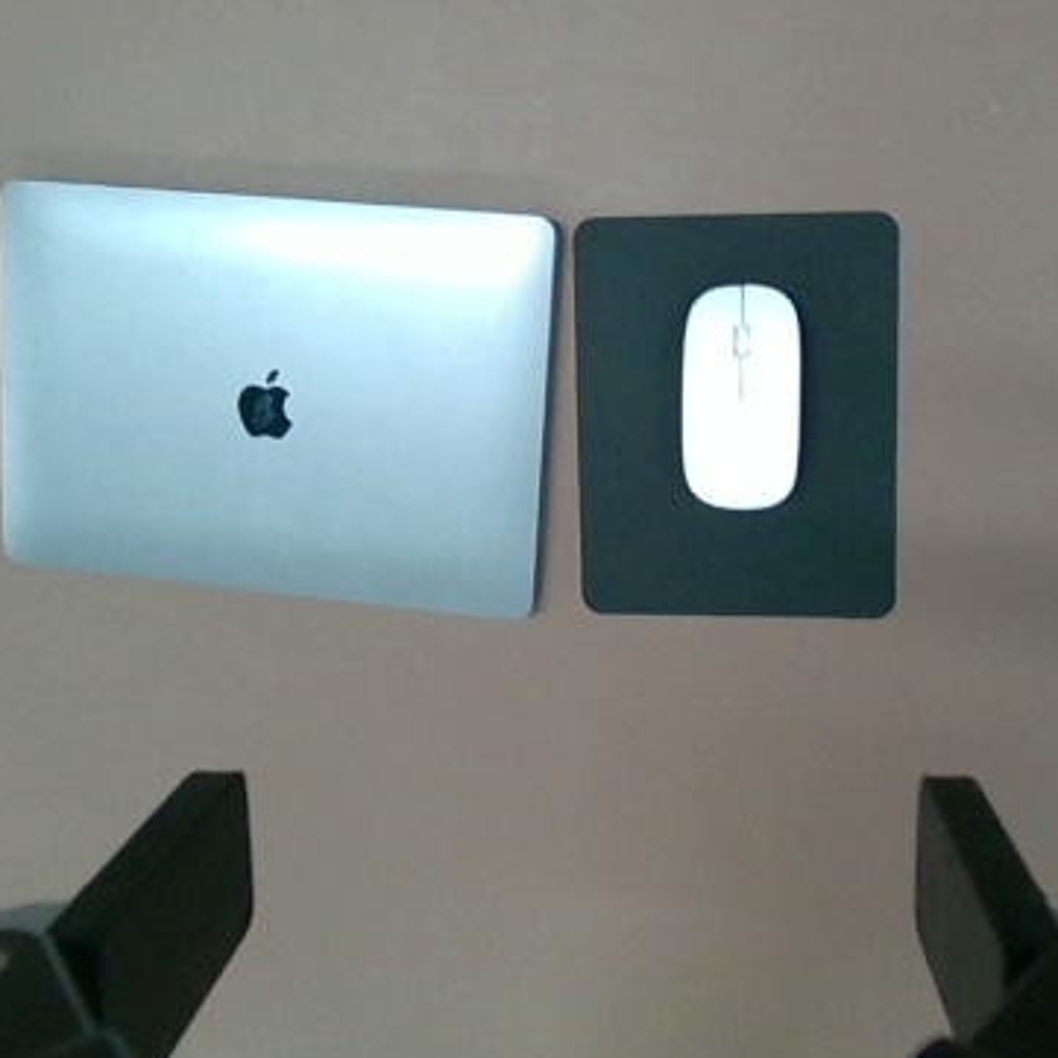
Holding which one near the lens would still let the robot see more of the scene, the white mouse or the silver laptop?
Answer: The white mouse
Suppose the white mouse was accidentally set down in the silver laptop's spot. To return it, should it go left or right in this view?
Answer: Right
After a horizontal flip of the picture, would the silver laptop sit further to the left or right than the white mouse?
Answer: Right
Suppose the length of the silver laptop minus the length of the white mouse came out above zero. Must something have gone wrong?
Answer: No
